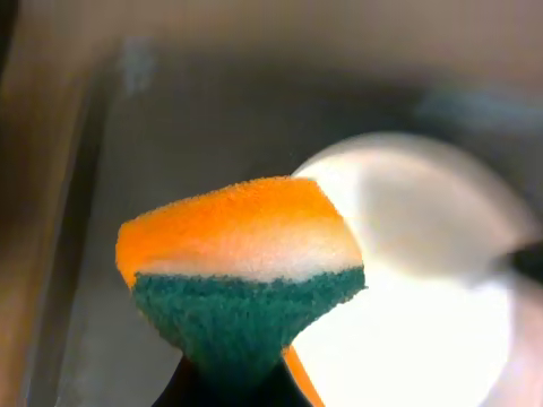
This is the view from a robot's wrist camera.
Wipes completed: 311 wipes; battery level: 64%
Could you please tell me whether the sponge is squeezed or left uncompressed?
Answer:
The sponge is squeezed at its lower end.
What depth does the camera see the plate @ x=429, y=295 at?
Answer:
Approximately 233 mm
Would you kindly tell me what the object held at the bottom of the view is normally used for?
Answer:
It is normally used for scrubbing and cleaning dishes or surfaces.
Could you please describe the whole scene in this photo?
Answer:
An orange and dark green sponge is held at the bottom of the view by what appears to be a dark gripper. Behind it is a blurry, round, whitish object, brightly lit, on a dark grey surface that looks like a tray or basin. Brownish surfaces show around the edges.
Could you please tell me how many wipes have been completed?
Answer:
311 wipes
